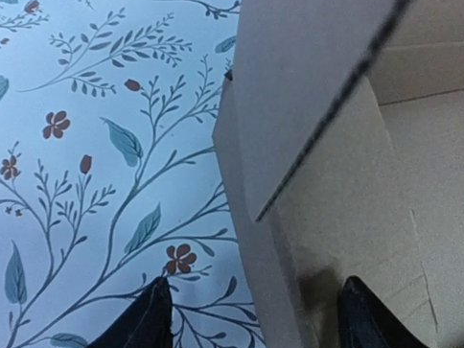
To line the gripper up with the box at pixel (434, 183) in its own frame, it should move 4.3 inches right and 0.8 inches down.
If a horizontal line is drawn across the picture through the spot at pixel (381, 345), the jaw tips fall above it.
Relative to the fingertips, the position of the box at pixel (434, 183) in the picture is higher.
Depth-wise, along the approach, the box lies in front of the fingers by 3.4 inches.
